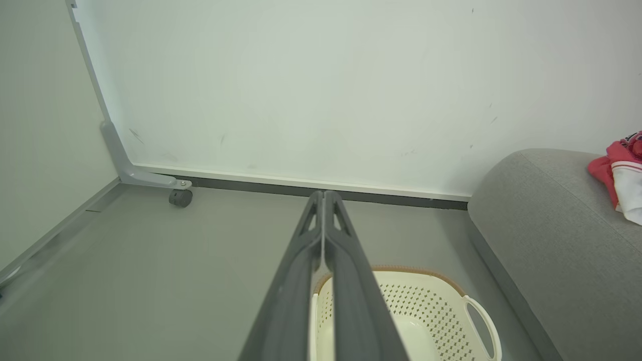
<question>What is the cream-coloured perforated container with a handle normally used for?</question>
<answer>It is normally used for holding or carrying things such as laundry.</answer>
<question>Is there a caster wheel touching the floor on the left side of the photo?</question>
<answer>Yes, a dark caster wheel is on the floor at the left.</answer>
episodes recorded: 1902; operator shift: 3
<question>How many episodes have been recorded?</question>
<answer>1902 episodes have been recorded.</answer>
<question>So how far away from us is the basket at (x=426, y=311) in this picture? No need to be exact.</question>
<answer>517 mm.</answer>
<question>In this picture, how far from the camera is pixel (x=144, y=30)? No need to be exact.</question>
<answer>546 mm.</answer>
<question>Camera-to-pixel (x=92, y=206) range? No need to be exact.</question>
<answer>653 mm.</answer>
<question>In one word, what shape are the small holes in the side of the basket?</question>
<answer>Round</answer>
